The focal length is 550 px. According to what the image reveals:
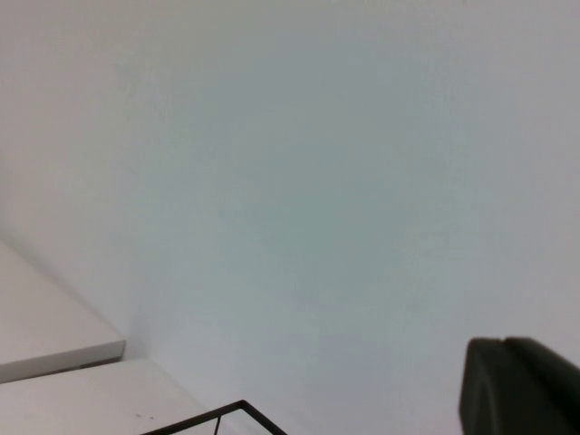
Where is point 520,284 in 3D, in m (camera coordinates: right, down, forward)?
(0.213, 0.050, 0.507)

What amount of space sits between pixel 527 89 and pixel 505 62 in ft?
0.108

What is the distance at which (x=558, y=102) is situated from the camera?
1.549ft

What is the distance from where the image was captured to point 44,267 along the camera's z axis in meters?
1.028

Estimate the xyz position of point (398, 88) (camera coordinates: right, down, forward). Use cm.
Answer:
(11.2, -14.4, 56.2)

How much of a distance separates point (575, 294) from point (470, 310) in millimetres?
96

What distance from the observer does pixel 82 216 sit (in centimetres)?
93.3

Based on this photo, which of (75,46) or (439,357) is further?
(75,46)

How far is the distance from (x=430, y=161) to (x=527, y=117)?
0.317 ft

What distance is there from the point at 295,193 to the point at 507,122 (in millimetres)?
252

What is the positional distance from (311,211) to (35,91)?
0.623 metres

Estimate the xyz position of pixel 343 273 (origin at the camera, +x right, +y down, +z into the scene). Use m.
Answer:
(0.064, 0.050, 0.628)

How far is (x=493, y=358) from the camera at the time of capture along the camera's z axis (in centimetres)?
10.3

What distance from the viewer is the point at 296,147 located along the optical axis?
648mm

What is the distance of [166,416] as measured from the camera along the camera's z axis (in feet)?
2.460

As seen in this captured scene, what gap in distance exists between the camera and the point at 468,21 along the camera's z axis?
514mm

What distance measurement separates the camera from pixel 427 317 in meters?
0.570

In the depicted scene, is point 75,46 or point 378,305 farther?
point 75,46

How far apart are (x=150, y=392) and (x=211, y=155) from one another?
349mm

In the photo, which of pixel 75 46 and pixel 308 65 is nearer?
pixel 308 65

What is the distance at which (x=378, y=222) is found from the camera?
0.595 metres
